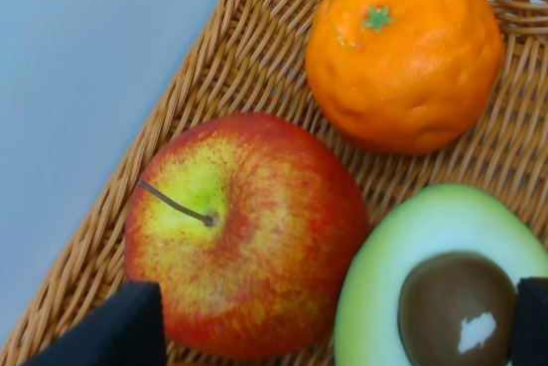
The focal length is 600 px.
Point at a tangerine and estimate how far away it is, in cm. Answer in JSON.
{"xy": [407, 53], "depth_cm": 18.2}
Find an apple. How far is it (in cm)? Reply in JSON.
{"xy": [248, 227], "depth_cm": 16.5}
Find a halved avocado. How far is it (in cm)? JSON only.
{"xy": [449, 218], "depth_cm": 16.2}
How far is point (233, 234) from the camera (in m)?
0.167
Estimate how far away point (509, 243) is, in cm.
15.8
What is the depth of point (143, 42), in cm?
22.9
